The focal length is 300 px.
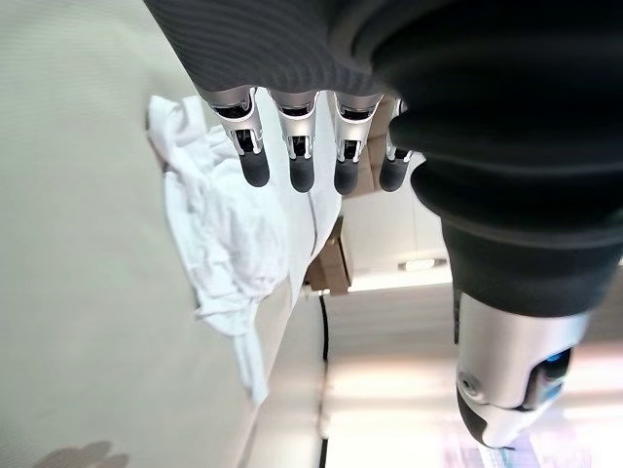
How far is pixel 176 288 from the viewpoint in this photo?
35.5cm

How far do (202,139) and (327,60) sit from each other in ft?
1.21

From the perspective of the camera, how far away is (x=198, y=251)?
382 millimetres

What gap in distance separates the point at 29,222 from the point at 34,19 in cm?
16.2

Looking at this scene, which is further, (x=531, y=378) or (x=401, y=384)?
(x=401, y=384)

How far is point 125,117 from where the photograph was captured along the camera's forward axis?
1.003ft

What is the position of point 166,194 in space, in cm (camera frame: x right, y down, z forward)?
(-17.9, -6.5, 34.9)

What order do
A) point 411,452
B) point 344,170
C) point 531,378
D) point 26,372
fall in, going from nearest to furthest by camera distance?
point 531,378, point 344,170, point 26,372, point 411,452

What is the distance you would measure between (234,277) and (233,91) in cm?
37.7

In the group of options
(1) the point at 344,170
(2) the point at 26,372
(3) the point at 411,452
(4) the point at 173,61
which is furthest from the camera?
(3) the point at 411,452

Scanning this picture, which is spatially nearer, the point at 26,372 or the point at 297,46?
the point at 297,46

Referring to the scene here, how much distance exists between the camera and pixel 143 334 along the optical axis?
312 mm

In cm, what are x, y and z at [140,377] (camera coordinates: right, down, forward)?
(-18.6, 13.1, 30.7)

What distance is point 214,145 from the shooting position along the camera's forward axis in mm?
406

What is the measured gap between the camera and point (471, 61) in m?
0.05

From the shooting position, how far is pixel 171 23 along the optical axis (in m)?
0.06

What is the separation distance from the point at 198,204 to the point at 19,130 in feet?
0.58

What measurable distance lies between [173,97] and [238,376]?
1.291ft

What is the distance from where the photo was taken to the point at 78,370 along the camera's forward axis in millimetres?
257

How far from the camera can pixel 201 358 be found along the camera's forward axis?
15.16 inches

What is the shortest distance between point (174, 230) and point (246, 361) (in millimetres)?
234

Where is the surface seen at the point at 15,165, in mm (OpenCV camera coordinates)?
(-228, -63, 219)

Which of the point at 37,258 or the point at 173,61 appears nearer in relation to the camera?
the point at 37,258
